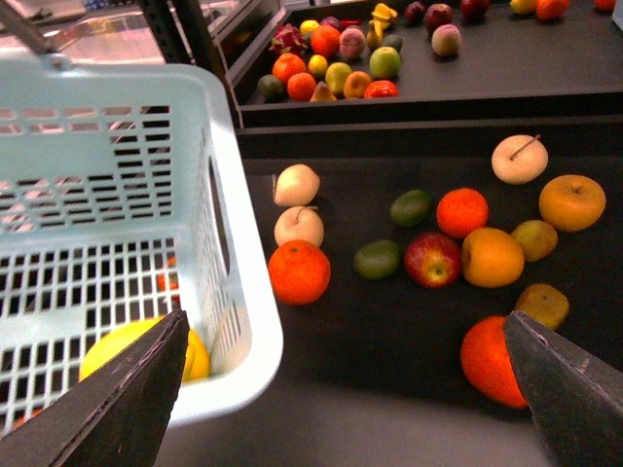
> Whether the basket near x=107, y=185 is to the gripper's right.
no
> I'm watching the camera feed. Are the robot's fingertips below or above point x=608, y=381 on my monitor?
above
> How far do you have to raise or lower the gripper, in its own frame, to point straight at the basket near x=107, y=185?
down 7.4 cm
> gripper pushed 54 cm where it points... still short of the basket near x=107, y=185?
no
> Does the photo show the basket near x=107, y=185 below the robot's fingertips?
no
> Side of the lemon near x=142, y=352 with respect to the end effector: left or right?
left
